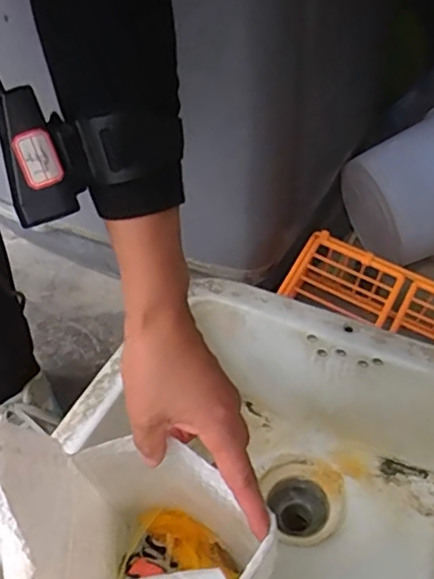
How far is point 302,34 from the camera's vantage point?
0.611 metres

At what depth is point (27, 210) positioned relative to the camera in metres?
0.331

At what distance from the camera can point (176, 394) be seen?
1.130 feet

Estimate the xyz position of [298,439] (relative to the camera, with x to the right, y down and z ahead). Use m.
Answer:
(0.096, 0.178, 0.689)

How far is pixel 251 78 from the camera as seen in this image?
60.8cm

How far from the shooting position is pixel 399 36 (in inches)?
39.14

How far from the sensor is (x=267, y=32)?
0.579 meters

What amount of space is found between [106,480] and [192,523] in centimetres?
9.6

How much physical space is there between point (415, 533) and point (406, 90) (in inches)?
29.99

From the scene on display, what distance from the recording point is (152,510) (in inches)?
20.37

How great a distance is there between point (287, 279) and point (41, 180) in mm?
436

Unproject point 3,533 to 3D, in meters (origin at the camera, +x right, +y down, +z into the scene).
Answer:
(-0.115, 0.131, 0.313)

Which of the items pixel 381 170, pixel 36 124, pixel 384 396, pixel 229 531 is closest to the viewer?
pixel 36 124

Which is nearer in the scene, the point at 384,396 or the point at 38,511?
the point at 38,511

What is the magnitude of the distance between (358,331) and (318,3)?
1.047 feet

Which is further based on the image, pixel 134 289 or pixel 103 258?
pixel 103 258

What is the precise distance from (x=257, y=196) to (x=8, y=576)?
19.22 inches

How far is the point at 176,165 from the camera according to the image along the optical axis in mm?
357

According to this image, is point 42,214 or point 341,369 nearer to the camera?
point 42,214

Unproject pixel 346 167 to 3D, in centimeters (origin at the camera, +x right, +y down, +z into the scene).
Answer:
(19.1, -17.8, 88.6)

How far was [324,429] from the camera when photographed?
67.7 cm

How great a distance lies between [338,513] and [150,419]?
376mm

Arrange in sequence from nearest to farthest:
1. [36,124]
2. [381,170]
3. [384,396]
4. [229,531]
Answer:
[36,124] → [229,531] → [384,396] → [381,170]
